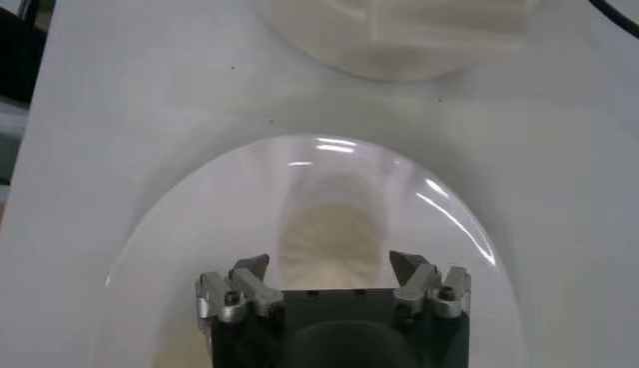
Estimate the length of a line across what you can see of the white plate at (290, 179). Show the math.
Actual span ≈ 28.4 cm
Edges: (123, 252), (493, 252)
Apparent span = 493 − 123 = 370 px
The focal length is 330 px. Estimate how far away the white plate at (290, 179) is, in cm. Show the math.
Depth = focal length × actual span / apparent span = 330 × 28.4 / 370 = 25.3 cm
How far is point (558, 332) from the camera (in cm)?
27.9
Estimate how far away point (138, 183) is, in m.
0.273
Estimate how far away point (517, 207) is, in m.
0.292
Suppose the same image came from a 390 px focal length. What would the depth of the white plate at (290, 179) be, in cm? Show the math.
Depth = focal length × actual span / apparent span = 390 × 28.4 / 370 = 29.9 cm
